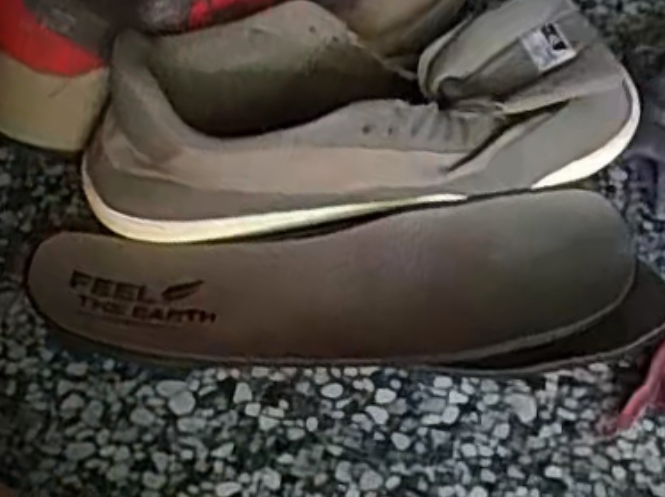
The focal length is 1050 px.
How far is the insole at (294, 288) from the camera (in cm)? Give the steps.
Edges: (39, 314), (637, 261)
True size ≈ 27.8 cm
Apparent size = √((637 − 39)² + (314 − 261)²) = 600 px
Distance = focal length × true size / apparent size = 1050 × 27.8 / 600 = 48.6 cm
